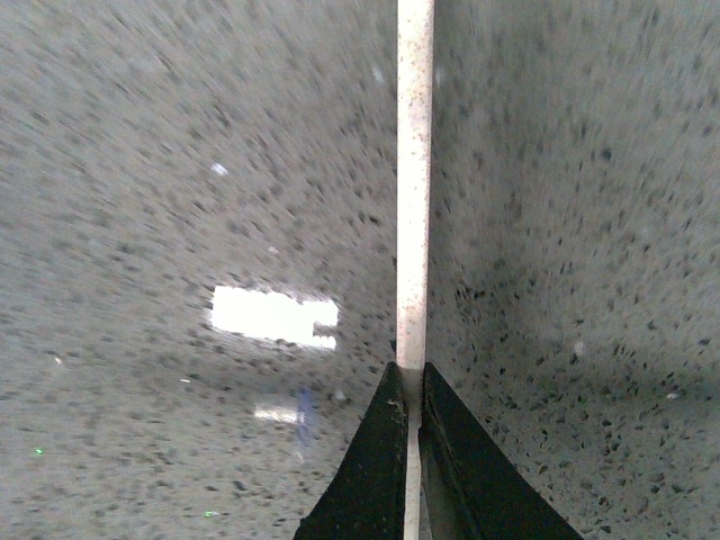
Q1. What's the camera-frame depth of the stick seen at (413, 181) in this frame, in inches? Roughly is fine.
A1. The camera is 4 in from the stick seen at (413, 181).

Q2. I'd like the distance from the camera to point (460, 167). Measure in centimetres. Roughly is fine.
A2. The camera is 12 cm from point (460, 167).

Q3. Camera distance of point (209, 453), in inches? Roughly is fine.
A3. Depth: 5 in.

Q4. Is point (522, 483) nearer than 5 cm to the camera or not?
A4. no

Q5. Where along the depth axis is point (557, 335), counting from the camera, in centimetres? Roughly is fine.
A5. Looks like 12 cm.

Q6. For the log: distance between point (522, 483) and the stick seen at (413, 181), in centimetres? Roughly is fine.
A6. Best guess: 6 cm.

